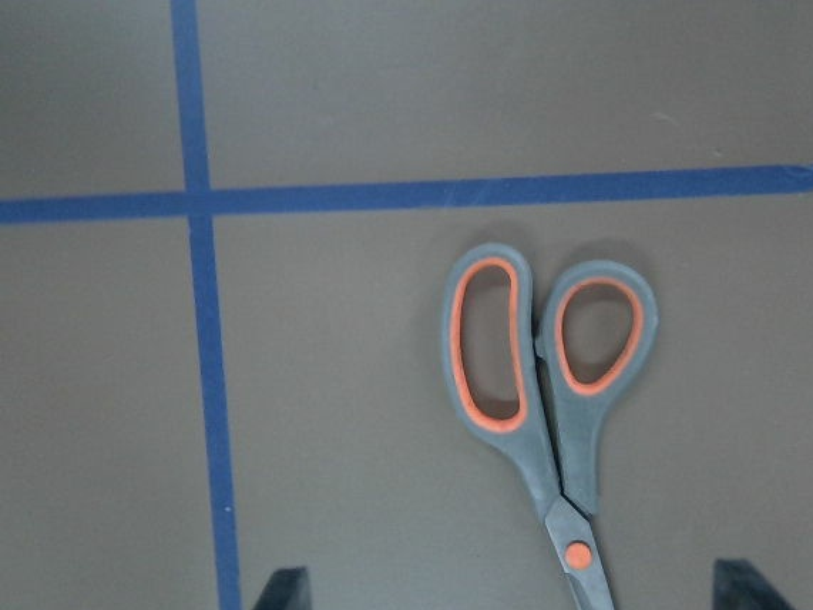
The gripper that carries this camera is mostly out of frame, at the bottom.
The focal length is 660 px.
**Question:** what move, relative to the hand itself, reaches the handle at (520,436)
I need it in centimetres.
**Answer:** Go 1.1 cm right, 1.3 cm up and 9.2 cm forward.

**Question:** Checking alignment with the scissors: does the arm go left or right?
**Answer:** From what I can see, right.

**Question:** How far ahead, along the approach direction, is the scissors from the gripper fingers in centimetres?
**Answer:** It's 9.4 cm.

